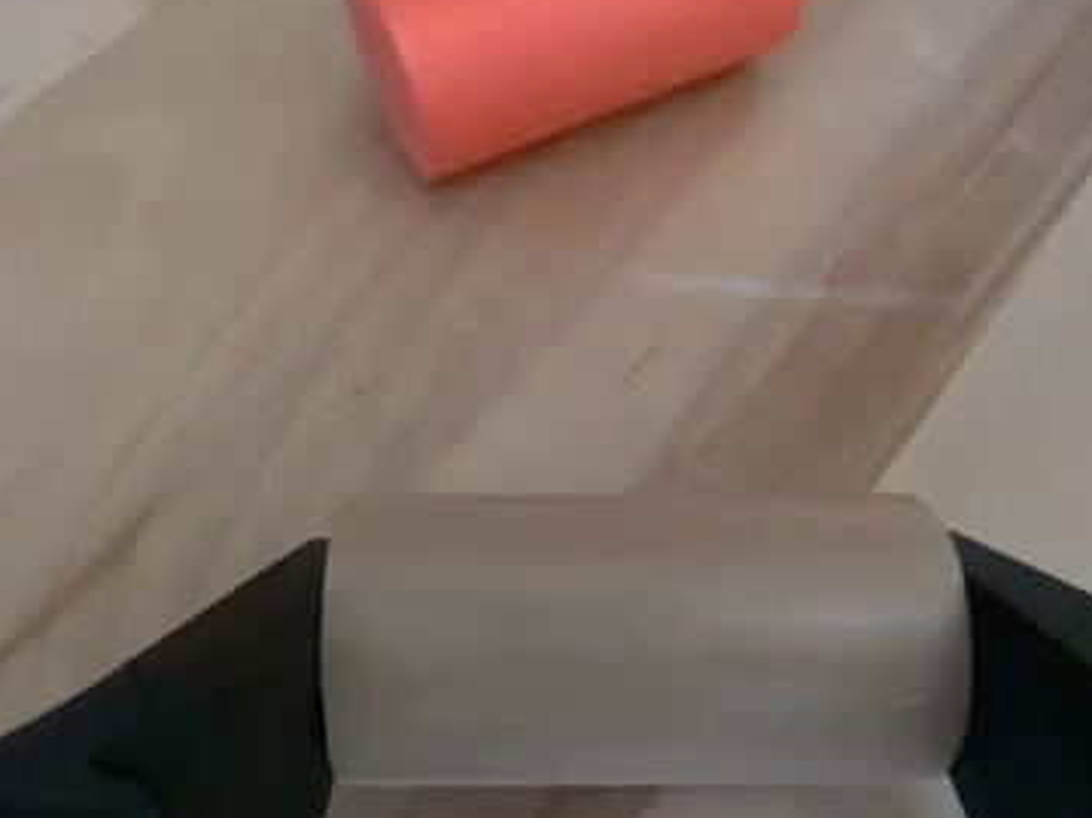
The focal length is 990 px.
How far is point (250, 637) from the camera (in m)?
0.08
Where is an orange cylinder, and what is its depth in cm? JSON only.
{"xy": [530, 28], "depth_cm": 12.9}
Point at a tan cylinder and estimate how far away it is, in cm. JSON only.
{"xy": [582, 640], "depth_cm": 9.0}
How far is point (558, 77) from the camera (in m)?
0.13
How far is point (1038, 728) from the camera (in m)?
0.08
